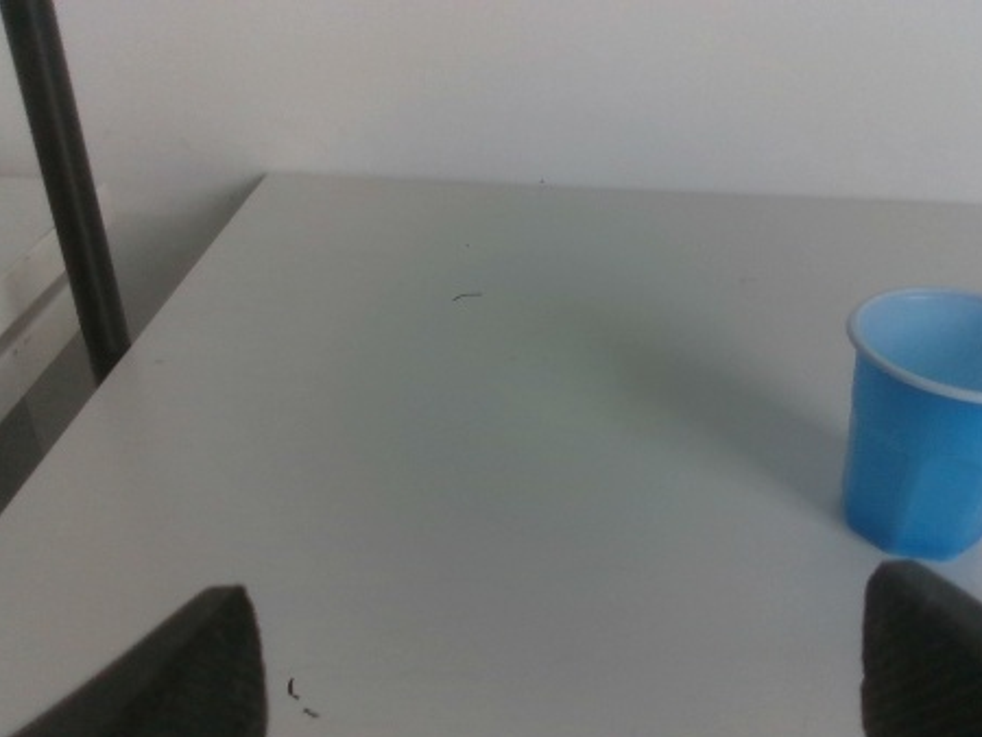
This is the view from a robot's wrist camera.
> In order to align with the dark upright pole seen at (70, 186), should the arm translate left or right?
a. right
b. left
b
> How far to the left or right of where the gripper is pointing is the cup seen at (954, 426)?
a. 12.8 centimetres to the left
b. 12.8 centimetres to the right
b
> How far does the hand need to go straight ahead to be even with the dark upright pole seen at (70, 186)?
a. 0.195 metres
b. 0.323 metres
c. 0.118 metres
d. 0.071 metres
b
